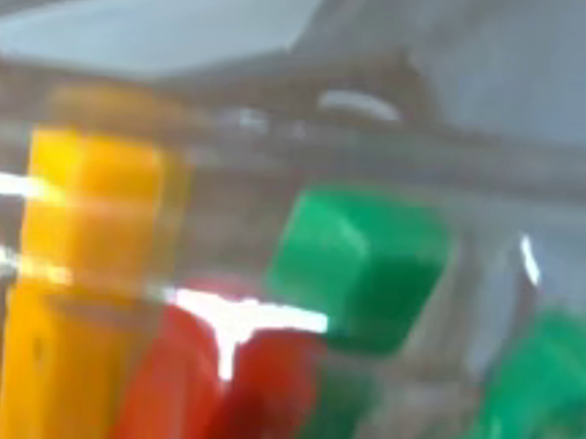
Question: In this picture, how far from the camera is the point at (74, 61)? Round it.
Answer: I'd say 11 inches.

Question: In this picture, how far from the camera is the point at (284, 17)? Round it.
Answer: I'd say 11 inches.

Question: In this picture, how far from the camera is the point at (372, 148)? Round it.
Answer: I'd say 11 inches.

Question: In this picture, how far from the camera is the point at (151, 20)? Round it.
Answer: I'd say 11 inches.

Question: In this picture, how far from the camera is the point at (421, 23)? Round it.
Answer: I'd say 12 inches.

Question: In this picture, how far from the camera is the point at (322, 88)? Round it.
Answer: I'd say 11 inches.

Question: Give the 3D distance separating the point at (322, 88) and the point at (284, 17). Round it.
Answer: It's about 1 inch.

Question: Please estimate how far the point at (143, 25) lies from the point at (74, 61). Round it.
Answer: I'd say 1 inch.

